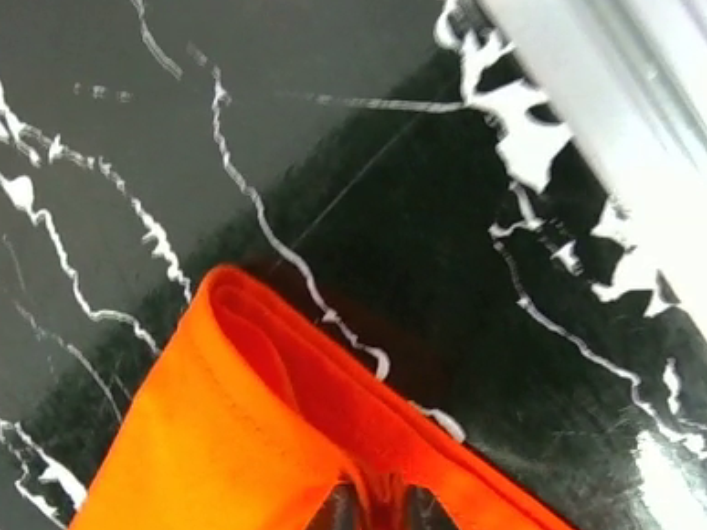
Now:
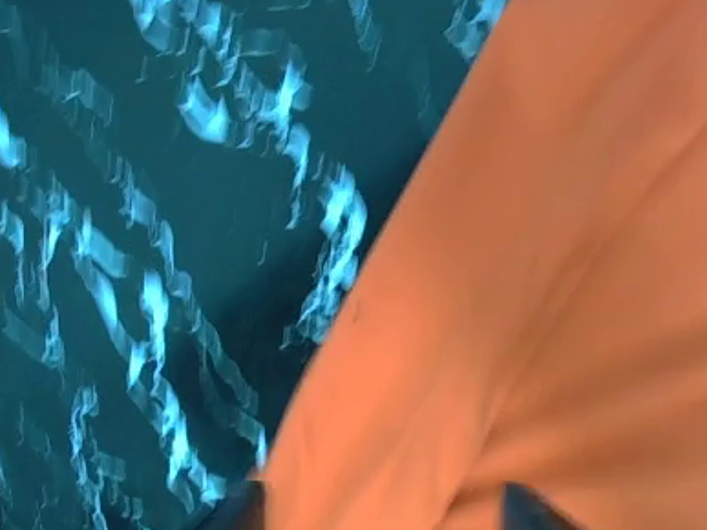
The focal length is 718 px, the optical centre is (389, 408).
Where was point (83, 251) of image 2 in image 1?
out of view
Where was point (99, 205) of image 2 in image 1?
out of view
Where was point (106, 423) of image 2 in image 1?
out of view
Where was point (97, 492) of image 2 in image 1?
out of view
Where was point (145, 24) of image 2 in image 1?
out of view
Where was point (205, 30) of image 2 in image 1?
out of view
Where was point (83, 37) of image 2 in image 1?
out of view
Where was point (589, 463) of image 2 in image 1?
out of view
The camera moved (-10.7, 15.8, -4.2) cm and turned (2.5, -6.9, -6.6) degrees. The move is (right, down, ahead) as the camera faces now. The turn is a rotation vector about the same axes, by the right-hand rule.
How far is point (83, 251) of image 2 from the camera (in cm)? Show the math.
Match in image 1: out of view, so can't triangulate
Depth by eye ≈ 34.4 cm
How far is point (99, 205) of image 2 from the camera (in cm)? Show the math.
Match in image 1: out of view, so can't triangulate
Depth by eye ≈ 33.4 cm
